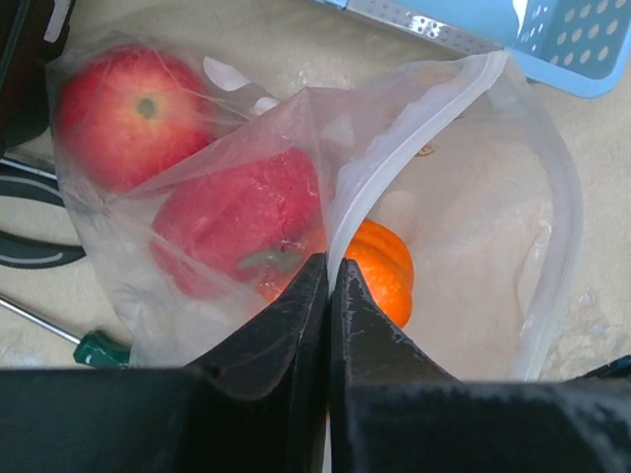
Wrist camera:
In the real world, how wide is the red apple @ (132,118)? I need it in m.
0.069 m

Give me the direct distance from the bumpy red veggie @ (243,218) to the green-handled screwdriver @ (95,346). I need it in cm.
14.7 cm

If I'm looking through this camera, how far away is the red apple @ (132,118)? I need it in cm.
24.7 cm

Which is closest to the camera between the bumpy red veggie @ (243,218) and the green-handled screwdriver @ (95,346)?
the bumpy red veggie

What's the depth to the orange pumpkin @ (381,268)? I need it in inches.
9.1 in

